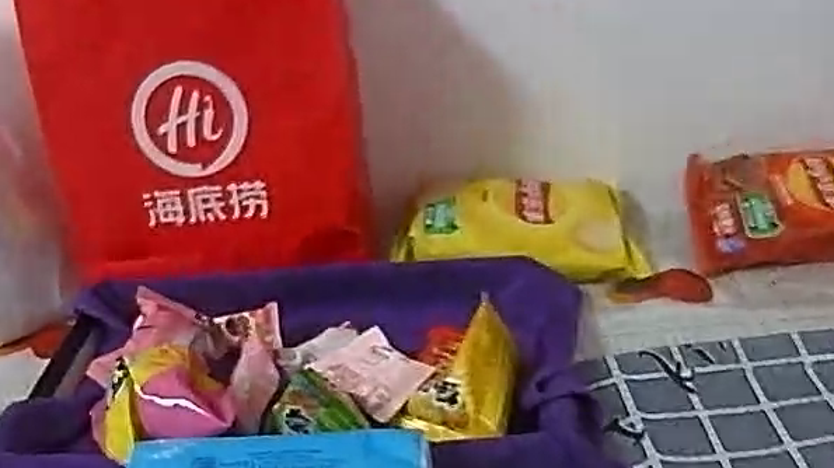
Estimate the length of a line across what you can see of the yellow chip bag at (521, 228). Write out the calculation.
Physical span: about 16.9 cm
Edge pixels: (406, 225), (629, 232)
Apparent span = sqrt((629 - 406)^2 + (232 - 225)^2) = 223 px
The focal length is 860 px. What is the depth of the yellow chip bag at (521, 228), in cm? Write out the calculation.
Distance from the camera = focal length * physical span / apparent span = 860 * 16.9 / 223 = 65.2 cm
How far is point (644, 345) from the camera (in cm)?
57.3
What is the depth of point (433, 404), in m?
0.468
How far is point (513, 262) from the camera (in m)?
0.606
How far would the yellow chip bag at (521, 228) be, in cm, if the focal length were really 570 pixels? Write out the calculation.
Distance from the camera = focal length * physical span / apparent span = 570 * 16.9 / 223 = 43.2 cm
